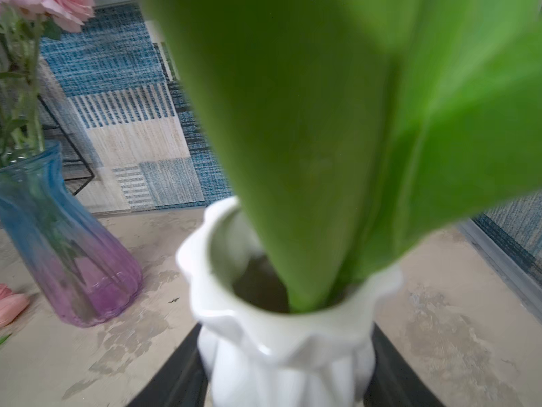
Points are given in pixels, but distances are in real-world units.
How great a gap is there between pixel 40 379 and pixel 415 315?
464mm

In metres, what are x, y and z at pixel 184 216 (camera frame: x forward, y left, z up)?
(0.538, 0.197, -0.027)

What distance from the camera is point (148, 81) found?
1.524 feet

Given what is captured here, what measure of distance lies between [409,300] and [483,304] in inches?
3.40

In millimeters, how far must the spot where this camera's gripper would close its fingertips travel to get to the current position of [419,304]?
274

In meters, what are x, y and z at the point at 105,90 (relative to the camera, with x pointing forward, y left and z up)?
(0.481, 0.332, 0.213)

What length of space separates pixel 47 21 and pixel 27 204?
0.18 m

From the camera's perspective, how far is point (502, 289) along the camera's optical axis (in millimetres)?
280

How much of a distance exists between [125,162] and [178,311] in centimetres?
38.3

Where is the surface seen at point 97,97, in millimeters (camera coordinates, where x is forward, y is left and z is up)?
(490, 354, 203)

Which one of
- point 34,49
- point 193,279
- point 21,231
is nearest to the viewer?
point 193,279

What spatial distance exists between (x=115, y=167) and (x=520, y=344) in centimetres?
75.5

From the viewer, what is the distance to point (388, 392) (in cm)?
6.6

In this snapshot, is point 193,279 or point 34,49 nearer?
point 193,279

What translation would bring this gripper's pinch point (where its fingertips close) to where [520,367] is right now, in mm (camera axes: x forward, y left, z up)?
(120, -244, -104)

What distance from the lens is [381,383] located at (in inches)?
2.69

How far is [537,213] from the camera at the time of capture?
0.30 m

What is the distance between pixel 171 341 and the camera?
1.002 feet

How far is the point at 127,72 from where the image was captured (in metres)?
0.46

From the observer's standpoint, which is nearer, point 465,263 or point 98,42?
point 465,263

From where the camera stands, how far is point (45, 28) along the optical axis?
10.31 inches

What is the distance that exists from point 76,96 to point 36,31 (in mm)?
303

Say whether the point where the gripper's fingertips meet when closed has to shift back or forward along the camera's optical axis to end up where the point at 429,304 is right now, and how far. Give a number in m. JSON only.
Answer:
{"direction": "forward", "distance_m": 0.186}

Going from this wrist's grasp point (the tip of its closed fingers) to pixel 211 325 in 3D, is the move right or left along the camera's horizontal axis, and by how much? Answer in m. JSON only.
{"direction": "left", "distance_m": 0.022}

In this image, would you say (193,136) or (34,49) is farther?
(193,136)

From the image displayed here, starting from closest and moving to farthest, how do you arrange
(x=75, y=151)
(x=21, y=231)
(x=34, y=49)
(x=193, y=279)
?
(x=193, y=279) → (x=34, y=49) → (x=21, y=231) → (x=75, y=151)

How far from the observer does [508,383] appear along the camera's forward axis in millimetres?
208
